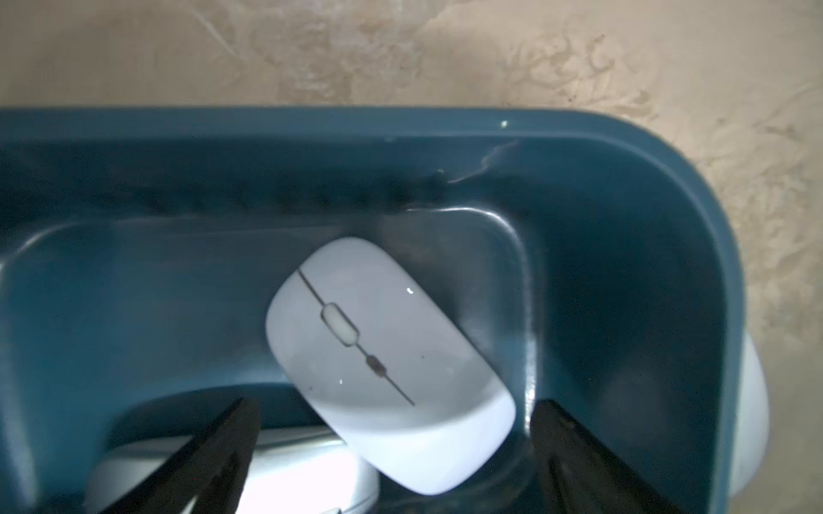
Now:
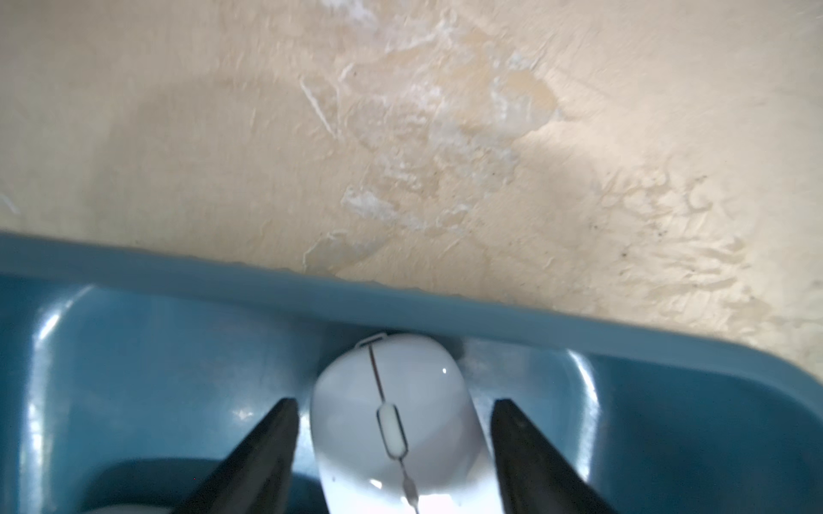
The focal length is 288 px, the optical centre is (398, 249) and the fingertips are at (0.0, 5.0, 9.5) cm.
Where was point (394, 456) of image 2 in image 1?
[349, 344]
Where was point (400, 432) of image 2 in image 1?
[347, 323]
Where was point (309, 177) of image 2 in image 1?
[222, 104]
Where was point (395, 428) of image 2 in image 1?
[342, 321]
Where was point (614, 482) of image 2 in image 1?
[560, 334]
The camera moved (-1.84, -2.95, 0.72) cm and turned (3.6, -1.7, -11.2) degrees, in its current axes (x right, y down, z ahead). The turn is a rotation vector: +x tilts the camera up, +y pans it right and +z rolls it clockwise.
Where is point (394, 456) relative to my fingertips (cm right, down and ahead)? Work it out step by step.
In image 1: (349, 344)
Lens distortion: small
Corrected for the turn = (349, 344) rotated by (-3.6, 1.7, 11.2) degrees = (337, 353)
Shift in y = 353 - 456 = -103 px
Pixels from centre = 353 - 249 = 104 px
Depth = (focal length * move down - pixels from centre * move ahead) / shift = (288 * (-2.95) - 104 * 0.72) / (-103) = (-849.6 - 74.88) / (-103) = -924.48 / (-103) = 9.0 cm
Right of the camera ~ -0.1 cm
Down from the camera ~ 6.1 cm
Offset = (right, down, depth) - fingertips = (-0.1, 6.1, 9.0) - (0.0, 5.0, 9.5) = (-0.1, 1.1, -0.5) cm
Would closing now pinch that exact spot? yes
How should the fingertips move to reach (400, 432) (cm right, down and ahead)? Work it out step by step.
In image 1: (347, 323)
Lens distortion: small
Corrected for the turn = (347, 323) rotated by (-3.6, 1.7, 11.2) degrees = (340, 331)
Shift in y = 331 - 432 = -101 px
Pixels from centre = 331 - 249 = 82 px
Depth = (focal length * move down - pixels from centre * move ahead) / shift = (288 * (-2.95) - 82 * 0.72) / (-101) = (-849.6 - 59.04) / (-101) = -908.64 / (-101) = 9.0 cm
Right of the camera ~ 0.1 cm
Down from the camera ~ 5.4 cm
Offset = (right, down, depth) - fingertips = (0.1, 5.4, 9.0) - (0.0, 5.0, 9.5) = (0.1, 0.4, -0.5) cm
Would closing now pinch that exact spot? yes
